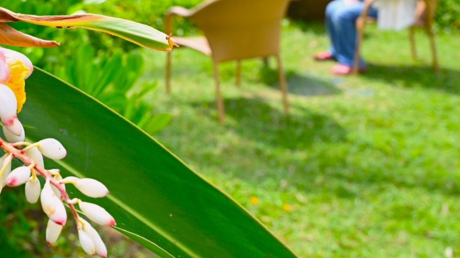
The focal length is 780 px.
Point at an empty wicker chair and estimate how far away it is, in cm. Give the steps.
Location: (235, 29)
Opposite edges: (165, 67), (287, 4)
Apparent span = √((287 - 165)² + (67 - 4)²) = 137 px
Real span ≈ 77.6 cm
Distance from the camera = focal length × real span / apparent span = 780 × 77.6 / 137 = 441.8 cm
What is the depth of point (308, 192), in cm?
362.5
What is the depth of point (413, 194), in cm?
359.4
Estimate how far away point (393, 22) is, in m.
5.06
